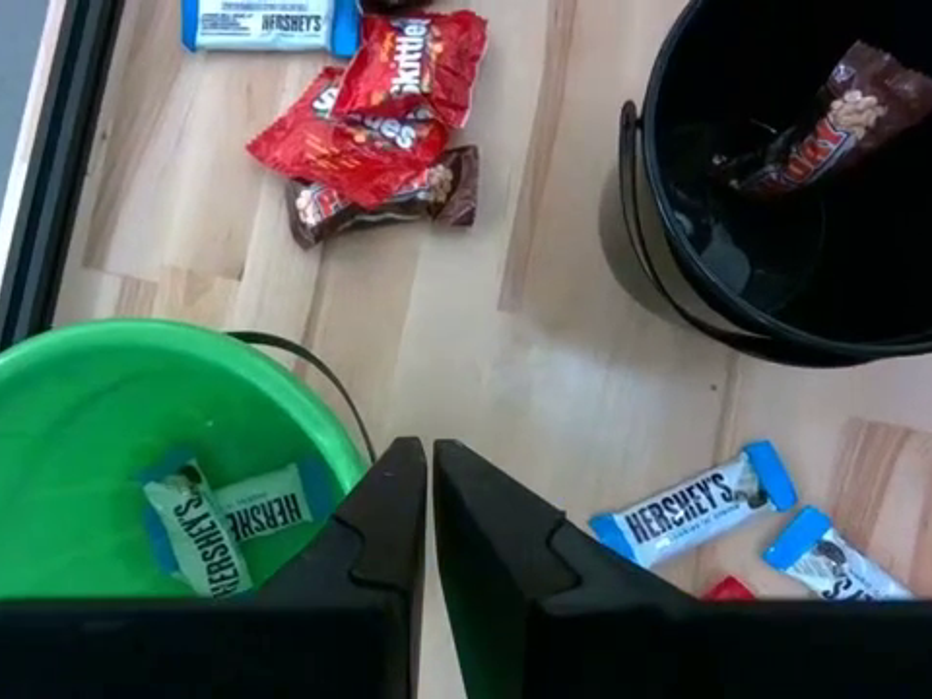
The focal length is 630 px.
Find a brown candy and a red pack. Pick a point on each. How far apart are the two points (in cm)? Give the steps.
Brown candy: at (437, 197), depth ≈ 30.5 cm
Red pack: at (412, 70), depth ≈ 30.0 cm
Difference across the image ≈ 6.1 cm
Depth difference = 30.5 − 30.0 = 0.5 cm
Straight-line distance = √(difference across the image² + depth difference²) = √(6.1² + 0.5²) = 6.1 cm
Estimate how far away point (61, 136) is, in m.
0.320
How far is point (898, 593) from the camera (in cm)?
29.1
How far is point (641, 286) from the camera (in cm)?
31.5
